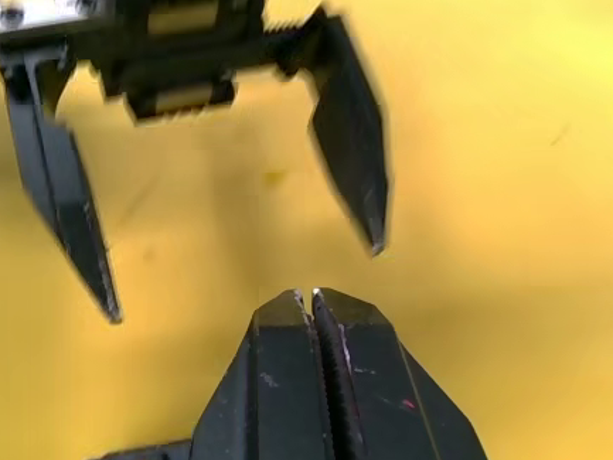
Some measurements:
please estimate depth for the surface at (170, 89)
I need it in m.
I'd say 0.182 m.

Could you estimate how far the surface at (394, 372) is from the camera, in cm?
Estimated at 7.0 cm.

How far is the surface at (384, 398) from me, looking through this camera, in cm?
Around 6.6 cm.

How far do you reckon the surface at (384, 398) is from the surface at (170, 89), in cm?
I get 14.4 cm.

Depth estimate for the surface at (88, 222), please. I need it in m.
0.137 m or so.

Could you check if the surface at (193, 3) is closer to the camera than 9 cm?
no

